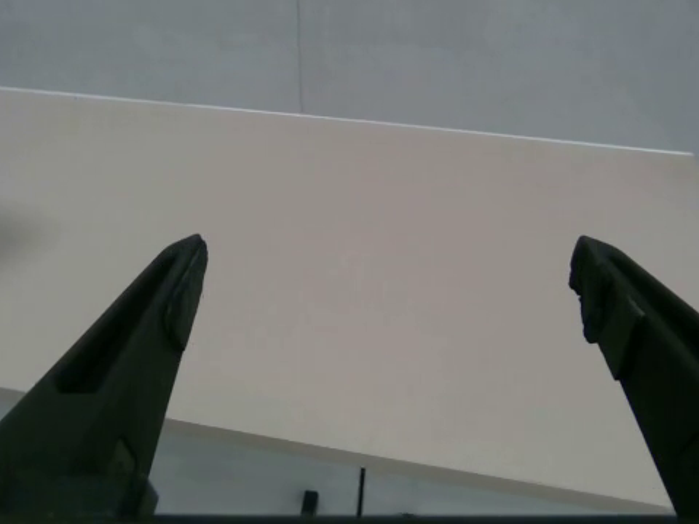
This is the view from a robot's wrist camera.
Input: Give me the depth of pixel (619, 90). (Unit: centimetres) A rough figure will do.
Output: 66 centimetres.
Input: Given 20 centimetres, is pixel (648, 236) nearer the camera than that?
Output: Nope.
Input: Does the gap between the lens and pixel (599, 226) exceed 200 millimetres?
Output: Yep.
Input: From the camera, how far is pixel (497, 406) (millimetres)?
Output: 309 millimetres.
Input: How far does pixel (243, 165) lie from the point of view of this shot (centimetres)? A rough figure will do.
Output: 58 centimetres.
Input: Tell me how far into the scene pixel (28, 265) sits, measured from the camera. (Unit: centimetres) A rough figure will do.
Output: 43 centimetres.
